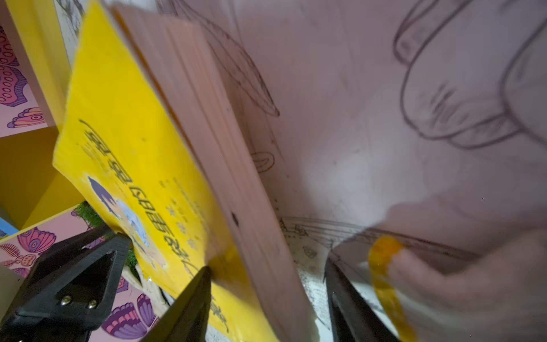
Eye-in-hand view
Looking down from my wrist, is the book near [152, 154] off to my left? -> yes
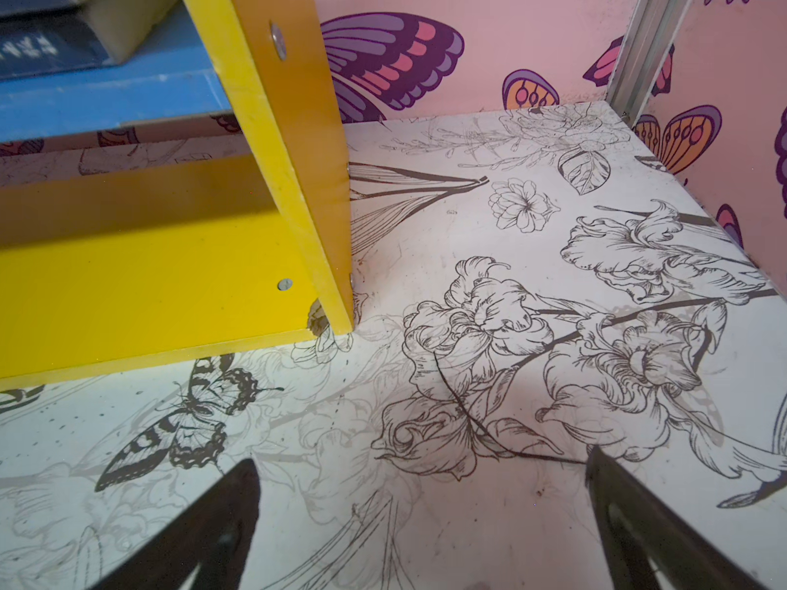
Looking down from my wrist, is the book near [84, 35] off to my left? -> yes
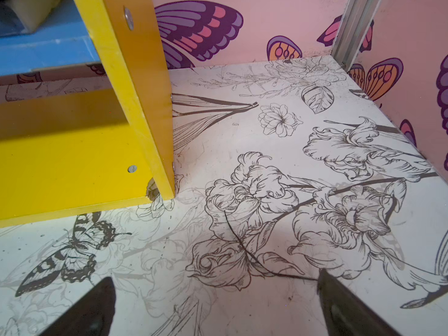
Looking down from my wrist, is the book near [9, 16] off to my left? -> yes
